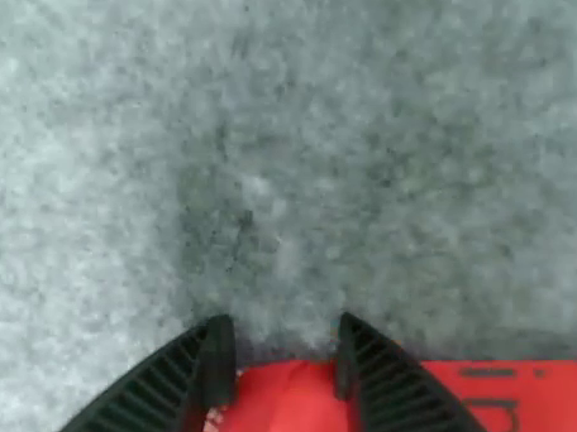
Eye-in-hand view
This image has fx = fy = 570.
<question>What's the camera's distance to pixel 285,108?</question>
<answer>Its depth is about 11.4 centimetres.</answer>
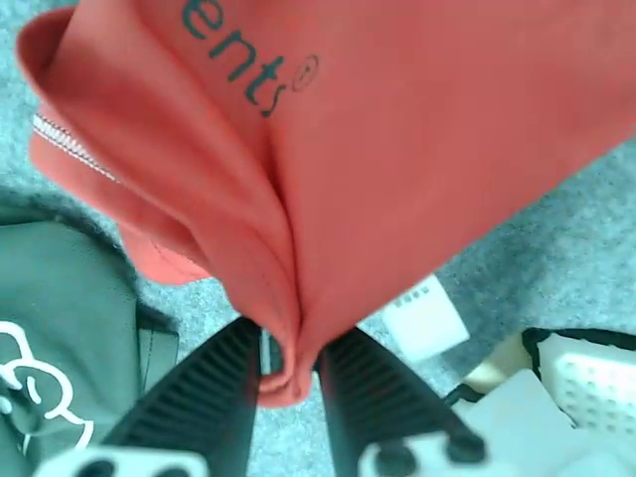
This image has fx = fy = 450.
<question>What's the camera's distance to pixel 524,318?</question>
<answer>Its depth is about 21.6 centimetres.</answer>
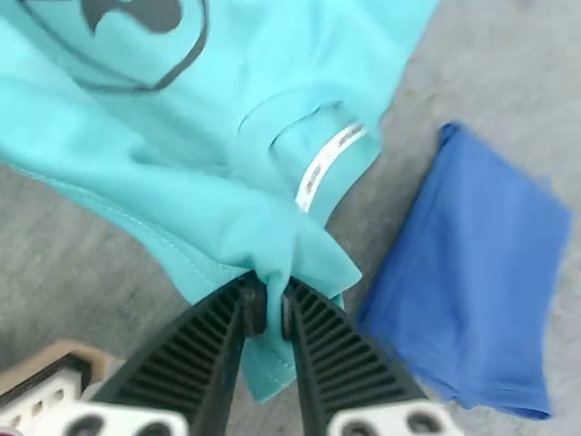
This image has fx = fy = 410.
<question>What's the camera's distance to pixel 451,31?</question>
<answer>Its depth is about 29.1 centimetres.</answer>
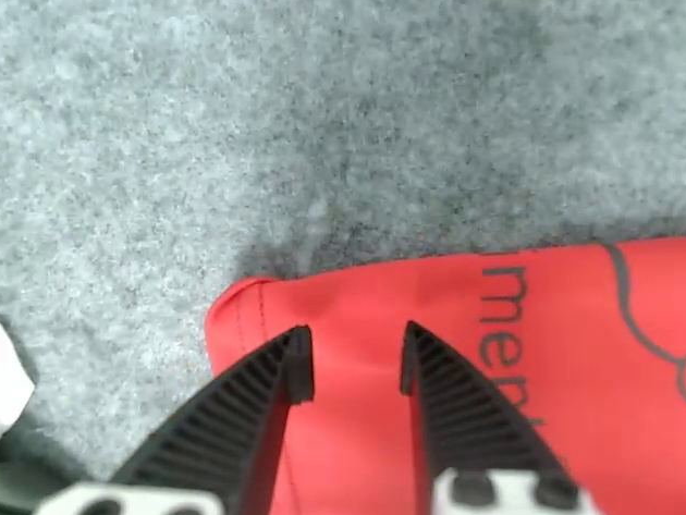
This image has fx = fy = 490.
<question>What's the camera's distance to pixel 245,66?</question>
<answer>Its depth is about 13.5 centimetres.</answer>
